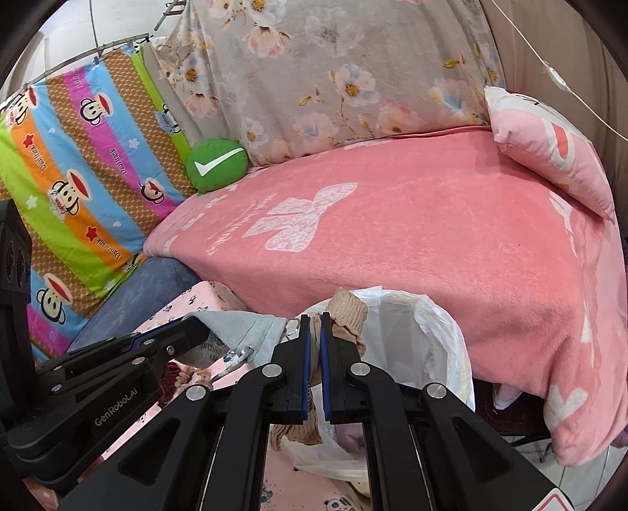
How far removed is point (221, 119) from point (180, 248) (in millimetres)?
771

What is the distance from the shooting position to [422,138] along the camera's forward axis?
0.684m

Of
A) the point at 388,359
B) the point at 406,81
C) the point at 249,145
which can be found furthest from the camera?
the point at 249,145

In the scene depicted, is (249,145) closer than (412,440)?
No

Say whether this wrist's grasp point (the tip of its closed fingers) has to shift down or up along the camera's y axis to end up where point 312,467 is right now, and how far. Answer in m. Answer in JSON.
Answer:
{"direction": "down", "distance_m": 0.158}

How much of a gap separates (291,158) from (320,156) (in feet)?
0.927

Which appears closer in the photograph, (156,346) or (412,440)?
(412,440)

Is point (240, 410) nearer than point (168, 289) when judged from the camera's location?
Yes

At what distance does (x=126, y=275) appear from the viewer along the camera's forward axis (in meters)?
0.913

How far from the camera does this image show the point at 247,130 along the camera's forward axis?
1.022 m

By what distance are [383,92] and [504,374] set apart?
846mm

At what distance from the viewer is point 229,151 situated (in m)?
1.140

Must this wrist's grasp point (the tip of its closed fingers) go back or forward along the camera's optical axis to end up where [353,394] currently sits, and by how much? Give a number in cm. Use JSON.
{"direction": "back", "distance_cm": 5.7}

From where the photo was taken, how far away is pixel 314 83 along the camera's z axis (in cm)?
72.6

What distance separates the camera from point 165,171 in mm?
1017

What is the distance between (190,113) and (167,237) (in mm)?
702

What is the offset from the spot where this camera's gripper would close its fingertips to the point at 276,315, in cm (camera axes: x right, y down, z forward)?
(-9.0, 7.9, 41.6)

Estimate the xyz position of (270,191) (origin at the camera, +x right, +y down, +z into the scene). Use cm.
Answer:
(-14.9, -24.4, 77.6)

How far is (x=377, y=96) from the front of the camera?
67.2cm

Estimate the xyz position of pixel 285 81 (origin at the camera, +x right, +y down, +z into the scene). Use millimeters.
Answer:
(-120, -720, 759)

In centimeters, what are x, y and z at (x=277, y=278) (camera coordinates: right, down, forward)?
(-7.0, 2.6, 44.9)

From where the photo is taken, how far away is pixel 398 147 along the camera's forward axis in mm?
669

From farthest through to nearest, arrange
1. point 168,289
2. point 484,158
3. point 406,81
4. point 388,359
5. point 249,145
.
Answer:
1. point 249,145
2. point 168,289
3. point 406,81
4. point 484,158
5. point 388,359

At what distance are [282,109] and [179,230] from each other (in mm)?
655

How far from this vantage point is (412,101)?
0.629 m

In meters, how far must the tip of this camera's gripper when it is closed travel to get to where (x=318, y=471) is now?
0.165

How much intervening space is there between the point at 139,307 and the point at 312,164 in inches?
31.52
